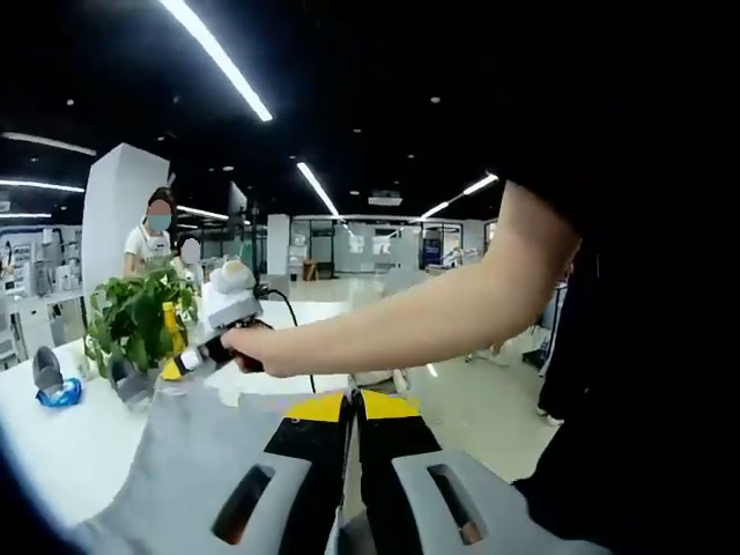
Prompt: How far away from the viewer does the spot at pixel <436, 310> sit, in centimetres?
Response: The spot at pixel <436, 310> is at a depth of 19.4 centimetres.

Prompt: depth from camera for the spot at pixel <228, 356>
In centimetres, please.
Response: The spot at pixel <228, 356> appears at a camera distance of 26.0 centimetres.

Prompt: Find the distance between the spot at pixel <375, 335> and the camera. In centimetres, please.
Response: The z-distance from the camera to the spot at pixel <375, 335> is 21.0 centimetres.

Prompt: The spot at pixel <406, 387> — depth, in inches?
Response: Along the camera's viewing axis, the spot at pixel <406, 387> is 40.0 inches out.

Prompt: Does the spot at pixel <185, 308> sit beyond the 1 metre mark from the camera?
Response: no

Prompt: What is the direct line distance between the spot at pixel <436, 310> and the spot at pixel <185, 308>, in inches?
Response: Between the spot at pixel <436, 310> and the spot at pixel <185, 308>, the distance is 25.4 inches.

